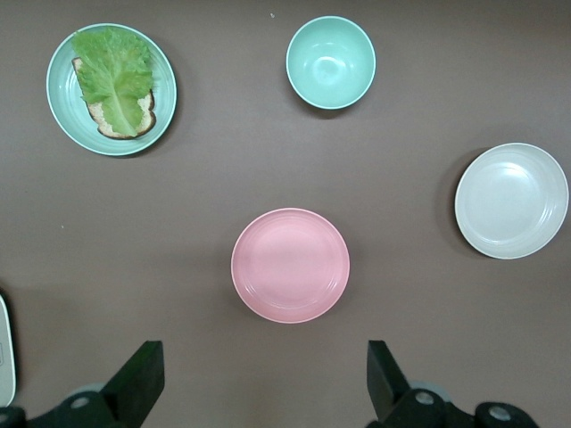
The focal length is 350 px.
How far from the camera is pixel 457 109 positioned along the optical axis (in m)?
0.58

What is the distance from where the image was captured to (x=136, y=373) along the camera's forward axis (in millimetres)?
124

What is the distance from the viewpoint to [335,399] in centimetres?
63.4

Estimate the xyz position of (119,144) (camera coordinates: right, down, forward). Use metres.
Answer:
(-0.273, -0.118, 0.557)

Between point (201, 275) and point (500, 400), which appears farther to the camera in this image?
point (500, 400)

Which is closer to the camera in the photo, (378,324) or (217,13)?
(217,13)

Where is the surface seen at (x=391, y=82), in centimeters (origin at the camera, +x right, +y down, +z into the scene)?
(17.0, -22.4, 56.9)

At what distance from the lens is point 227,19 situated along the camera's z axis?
21.66 inches

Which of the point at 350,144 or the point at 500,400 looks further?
the point at 500,400

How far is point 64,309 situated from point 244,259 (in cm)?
32.9

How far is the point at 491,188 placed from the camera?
58.7 centimetres

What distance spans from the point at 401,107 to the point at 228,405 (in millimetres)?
609

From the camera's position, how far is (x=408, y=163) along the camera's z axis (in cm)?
58.6

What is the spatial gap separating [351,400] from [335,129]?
1.610 feet

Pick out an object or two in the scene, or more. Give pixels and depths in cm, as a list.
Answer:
- green plate [54,88]: 54.0 cm
- green bowl [330,62]: 55.0 cm
- pink plate [291,264]: 59.8 cm

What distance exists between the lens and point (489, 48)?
0.57 metres

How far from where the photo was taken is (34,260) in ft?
1.93

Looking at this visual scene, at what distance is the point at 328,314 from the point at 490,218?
0.33 m
